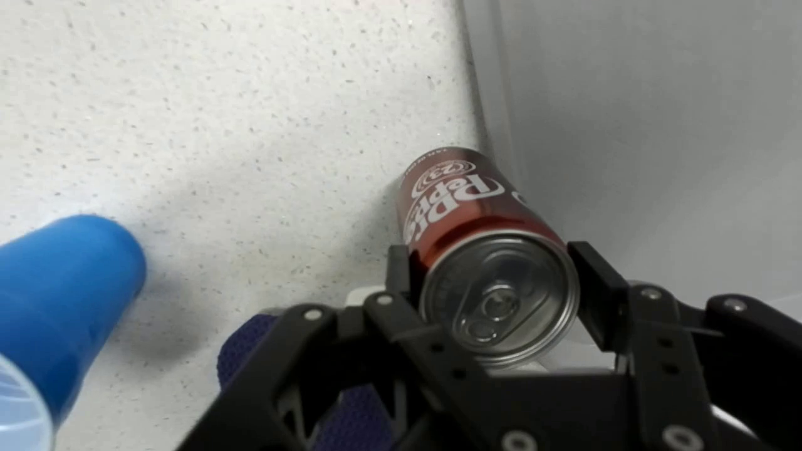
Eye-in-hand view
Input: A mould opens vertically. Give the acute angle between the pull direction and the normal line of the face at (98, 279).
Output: About 81 degrees
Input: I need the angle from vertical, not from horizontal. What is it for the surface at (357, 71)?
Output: About 90 degrees
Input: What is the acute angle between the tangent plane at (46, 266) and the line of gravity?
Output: About 7 degrees
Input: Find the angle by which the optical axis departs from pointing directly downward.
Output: About 24 degrees
